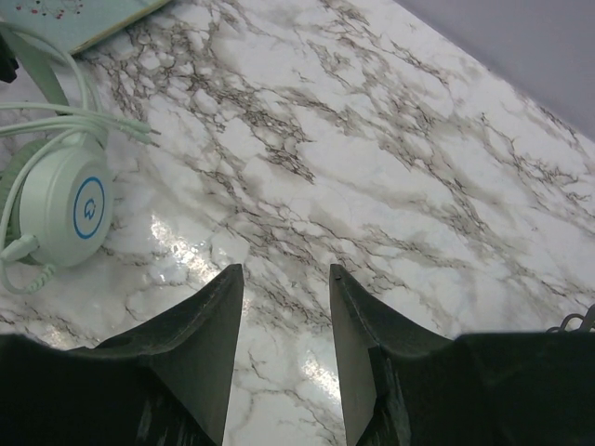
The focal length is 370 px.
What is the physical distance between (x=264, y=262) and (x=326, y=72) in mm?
272

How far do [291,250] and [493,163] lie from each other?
28.7cm

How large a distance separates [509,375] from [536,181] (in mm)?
518

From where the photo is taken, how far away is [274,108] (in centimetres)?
45.1

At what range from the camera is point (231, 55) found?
0.474 metres

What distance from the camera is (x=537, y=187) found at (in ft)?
1.501

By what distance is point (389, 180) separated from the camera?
433mm

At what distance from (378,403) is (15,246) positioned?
275 mm

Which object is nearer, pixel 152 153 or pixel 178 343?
pixel 178 343

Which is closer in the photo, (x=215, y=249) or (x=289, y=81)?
(x=215, y=249)

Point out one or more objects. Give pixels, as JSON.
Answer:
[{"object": "cable", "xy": [79, 122]}]

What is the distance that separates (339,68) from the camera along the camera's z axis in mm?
489

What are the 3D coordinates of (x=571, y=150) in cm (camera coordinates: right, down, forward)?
(36.6, -10.0, 48.7)

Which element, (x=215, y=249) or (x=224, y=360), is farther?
(x=215, y=249)

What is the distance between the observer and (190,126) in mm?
426

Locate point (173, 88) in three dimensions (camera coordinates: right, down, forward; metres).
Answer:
(-0.155, -0.166, 0.443)

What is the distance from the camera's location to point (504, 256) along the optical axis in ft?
1.361

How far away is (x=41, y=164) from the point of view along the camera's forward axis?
0.261 metres
